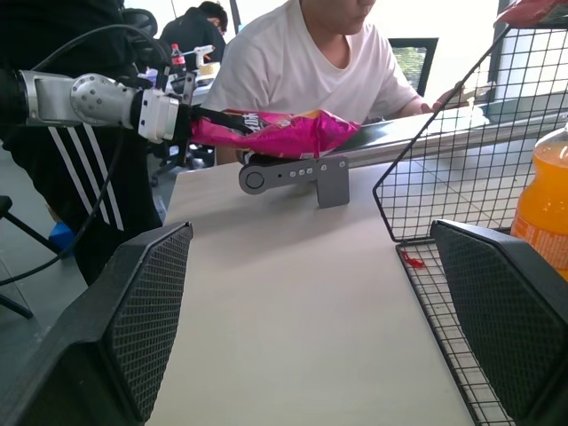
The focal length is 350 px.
pixel (120, 90) compared to pixel (445, 242), nearer:
Pixel (445, 242)
depth of pixel (382, 280):
34 cm
depth to pixel (259, 150):
41 cm
pixel (373, 83) z distance from camera:
86 cm
